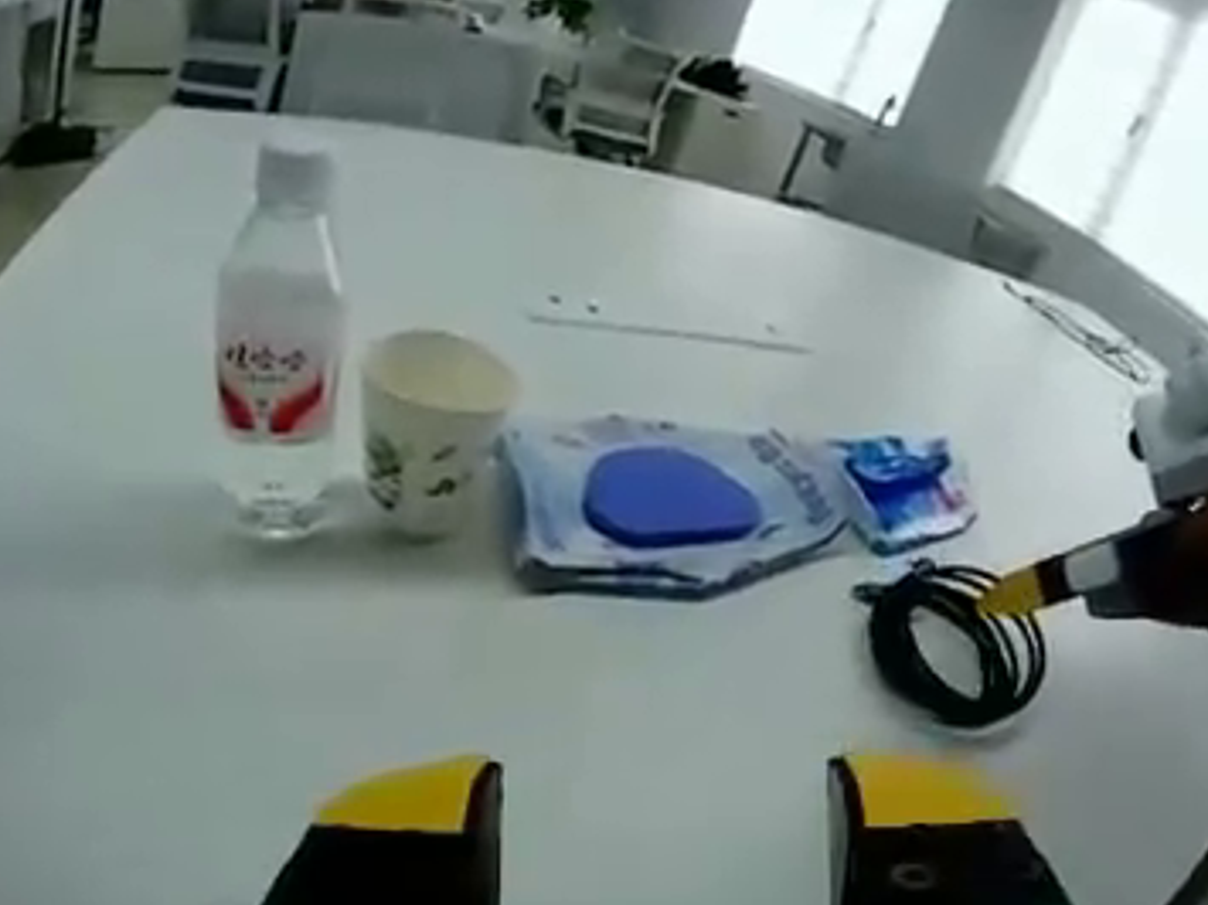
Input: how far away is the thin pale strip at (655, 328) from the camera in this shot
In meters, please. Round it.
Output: In camera coordinates, the thin pale strip at (655, 328) has a depth of 0.62 meters.
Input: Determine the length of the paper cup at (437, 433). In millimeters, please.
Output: Measured end to end, the paper cup at (437, 433) is approximately 96 millimeters.
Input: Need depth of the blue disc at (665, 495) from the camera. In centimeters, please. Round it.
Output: The camera sees the blue disc at (665, 495) at a depth of 40 centimeters.
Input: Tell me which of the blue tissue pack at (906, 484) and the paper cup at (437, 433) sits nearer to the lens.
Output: In the comparison between the blue tissue pack at (906, 484) and the paper cup at (437, 433), the closer to the camera is the paper cup.
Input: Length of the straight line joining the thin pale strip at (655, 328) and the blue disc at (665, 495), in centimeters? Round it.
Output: The direct distance between the thin pale strip at (655, 328) and the blue disc at (665, 495) works out to 25 centimeters.
